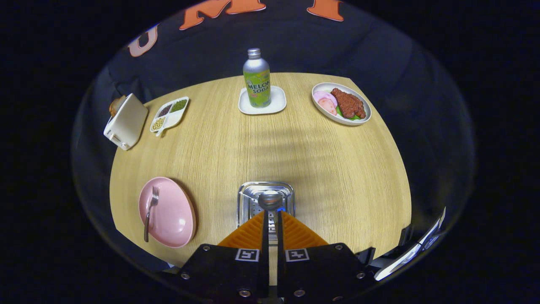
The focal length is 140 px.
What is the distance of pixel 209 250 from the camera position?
0.196 ft

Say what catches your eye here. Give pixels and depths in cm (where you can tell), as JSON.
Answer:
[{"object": "wooden table", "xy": [337, 169], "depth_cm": 28.9}, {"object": "white toaster", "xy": [125, 121]}, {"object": "white coaster", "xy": [276, 103], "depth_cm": 37.3}, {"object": "spoon", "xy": [270, 200], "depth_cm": 25.1}, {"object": "wire cutlery holder", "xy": [246, 202]}, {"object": "pink plate", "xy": [175, 215], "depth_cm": 23.9}]

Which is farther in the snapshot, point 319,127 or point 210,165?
point 319,127

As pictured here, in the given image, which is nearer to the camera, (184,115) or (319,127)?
(319,127)

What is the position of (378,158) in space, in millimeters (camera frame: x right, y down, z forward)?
(284, 4, 298)

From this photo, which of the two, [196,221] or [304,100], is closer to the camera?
[196,221]

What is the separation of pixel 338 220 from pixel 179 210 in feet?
1.173

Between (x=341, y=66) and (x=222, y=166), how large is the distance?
2.381ft

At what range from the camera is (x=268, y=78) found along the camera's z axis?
281 millimetres

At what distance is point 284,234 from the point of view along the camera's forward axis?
0.303 feet

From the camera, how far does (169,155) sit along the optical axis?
1.041 ft

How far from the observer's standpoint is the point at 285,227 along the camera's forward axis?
0.106m

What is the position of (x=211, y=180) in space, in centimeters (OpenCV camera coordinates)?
(-14.1, 5.8, 28.6)

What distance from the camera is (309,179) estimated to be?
0.282 meters

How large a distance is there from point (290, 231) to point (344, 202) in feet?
0.703

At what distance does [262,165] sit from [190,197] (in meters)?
0.193

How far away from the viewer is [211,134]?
34.1 centimetres

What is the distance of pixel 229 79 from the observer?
46.4cm
